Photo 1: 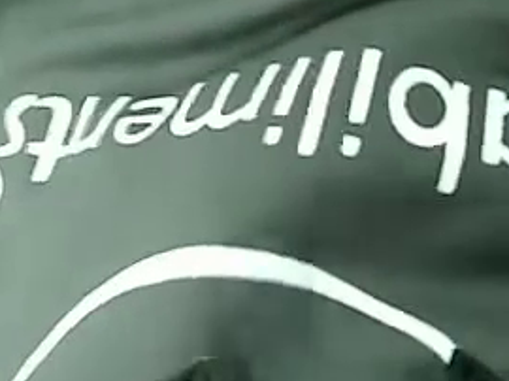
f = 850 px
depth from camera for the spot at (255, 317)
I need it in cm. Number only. 12.9
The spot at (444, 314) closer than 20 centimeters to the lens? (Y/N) Y
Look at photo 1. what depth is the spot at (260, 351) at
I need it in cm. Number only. 12.8
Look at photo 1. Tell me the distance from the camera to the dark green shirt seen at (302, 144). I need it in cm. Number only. 13.0
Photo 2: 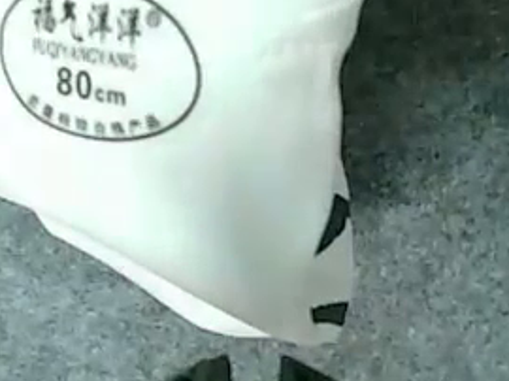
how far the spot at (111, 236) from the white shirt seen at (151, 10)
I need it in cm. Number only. 3.5
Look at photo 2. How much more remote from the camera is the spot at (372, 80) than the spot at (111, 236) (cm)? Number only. 5.7
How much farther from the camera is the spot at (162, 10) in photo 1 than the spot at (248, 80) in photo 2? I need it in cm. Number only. 5.1
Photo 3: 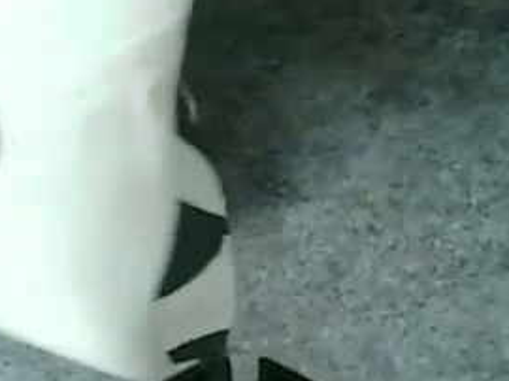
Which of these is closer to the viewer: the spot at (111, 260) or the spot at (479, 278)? spot at (111, 260)
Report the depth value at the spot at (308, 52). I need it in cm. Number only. 17.3
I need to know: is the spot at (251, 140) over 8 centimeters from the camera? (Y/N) Y
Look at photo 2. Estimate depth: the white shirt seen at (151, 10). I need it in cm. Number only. 11.3
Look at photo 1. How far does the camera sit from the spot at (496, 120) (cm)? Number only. 13.4
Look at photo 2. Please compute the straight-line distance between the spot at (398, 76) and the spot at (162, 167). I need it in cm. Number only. 8.2
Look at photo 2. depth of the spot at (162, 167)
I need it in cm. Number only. 11.9
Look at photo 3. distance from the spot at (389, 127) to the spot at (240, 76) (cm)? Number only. 3.3
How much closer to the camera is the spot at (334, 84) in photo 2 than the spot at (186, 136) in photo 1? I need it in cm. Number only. 2.6
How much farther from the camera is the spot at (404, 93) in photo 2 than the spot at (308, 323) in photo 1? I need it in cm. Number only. 5.8
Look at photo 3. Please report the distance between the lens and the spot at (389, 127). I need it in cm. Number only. 17.7
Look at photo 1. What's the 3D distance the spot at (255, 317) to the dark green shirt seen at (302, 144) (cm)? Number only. 2.7
